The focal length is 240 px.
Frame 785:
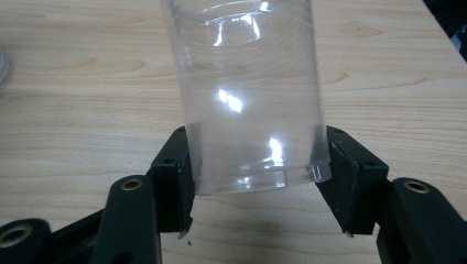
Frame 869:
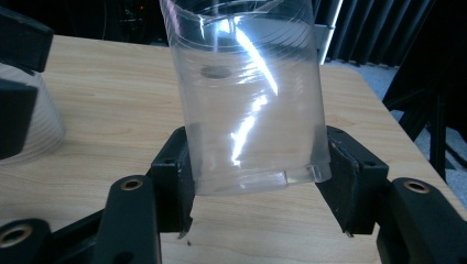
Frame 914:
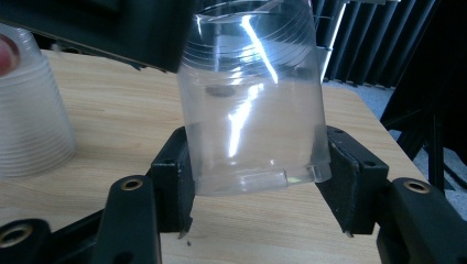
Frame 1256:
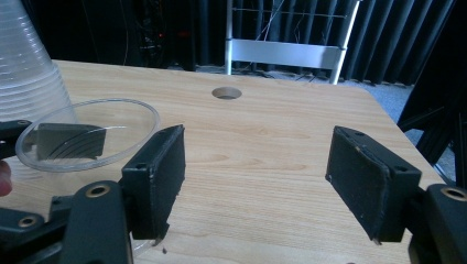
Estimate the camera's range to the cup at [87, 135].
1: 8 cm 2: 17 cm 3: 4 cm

2

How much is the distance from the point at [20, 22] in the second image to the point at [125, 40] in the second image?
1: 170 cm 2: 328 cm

1

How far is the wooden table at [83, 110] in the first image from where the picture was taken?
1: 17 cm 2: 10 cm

1

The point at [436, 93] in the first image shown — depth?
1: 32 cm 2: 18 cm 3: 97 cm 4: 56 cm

2

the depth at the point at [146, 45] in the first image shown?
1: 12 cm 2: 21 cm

2

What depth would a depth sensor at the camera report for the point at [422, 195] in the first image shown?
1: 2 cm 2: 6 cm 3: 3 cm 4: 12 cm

2

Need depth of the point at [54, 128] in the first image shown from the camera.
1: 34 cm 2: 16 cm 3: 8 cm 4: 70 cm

2

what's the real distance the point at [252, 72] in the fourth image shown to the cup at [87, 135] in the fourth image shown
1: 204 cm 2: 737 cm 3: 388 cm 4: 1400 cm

1

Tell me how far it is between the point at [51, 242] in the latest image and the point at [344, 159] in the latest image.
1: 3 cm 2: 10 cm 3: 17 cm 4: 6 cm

2

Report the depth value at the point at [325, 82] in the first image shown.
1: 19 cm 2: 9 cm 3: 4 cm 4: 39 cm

1

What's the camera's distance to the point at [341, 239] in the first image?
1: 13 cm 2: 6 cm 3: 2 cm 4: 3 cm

1

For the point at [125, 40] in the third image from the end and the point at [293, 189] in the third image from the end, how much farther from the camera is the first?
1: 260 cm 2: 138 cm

2

